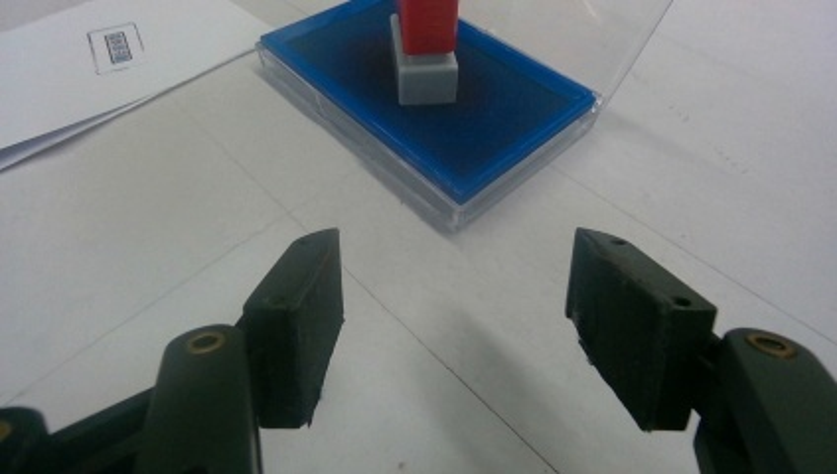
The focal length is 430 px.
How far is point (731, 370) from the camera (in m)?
0.062
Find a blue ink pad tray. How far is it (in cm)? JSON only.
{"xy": [451, 153], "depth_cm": 15.9}
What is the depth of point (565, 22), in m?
0.241
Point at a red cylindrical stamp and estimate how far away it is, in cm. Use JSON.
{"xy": [431, 26], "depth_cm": 15.8}
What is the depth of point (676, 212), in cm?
16.5
